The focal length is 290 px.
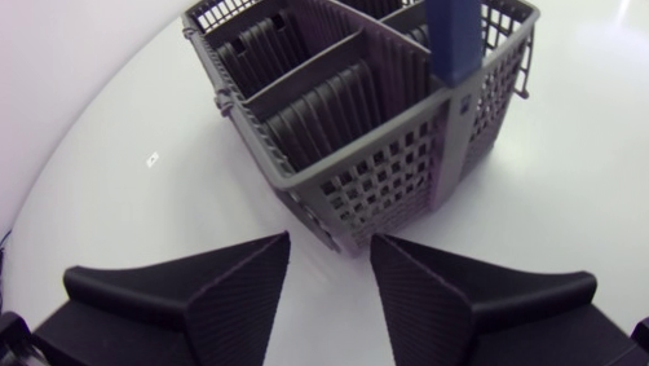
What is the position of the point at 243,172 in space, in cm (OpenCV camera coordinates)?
(-7.1, -0.9, 25.1)

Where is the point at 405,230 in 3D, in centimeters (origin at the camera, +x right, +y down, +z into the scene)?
(5.4, 3.2, 19.0)

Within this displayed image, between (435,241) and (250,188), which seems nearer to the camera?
(435,241)

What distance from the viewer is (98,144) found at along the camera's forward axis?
368mm

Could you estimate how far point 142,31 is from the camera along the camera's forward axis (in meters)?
0.49

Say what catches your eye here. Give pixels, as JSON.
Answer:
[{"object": "basket", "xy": [356, 98]}]

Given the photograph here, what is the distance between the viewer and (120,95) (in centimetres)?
41.9

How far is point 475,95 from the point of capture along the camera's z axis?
103mm

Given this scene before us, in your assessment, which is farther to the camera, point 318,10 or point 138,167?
point 138,167

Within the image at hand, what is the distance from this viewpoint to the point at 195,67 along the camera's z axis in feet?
1.20

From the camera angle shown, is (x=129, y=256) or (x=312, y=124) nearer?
(x=312, y=124)

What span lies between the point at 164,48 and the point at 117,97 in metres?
0.13

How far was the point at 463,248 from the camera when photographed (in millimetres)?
173

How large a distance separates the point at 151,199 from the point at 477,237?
0.30 metres

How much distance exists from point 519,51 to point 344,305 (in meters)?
0.18

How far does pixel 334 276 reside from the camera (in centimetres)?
18.9

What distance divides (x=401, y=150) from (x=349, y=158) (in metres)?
0.03

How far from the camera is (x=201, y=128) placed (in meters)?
0.30
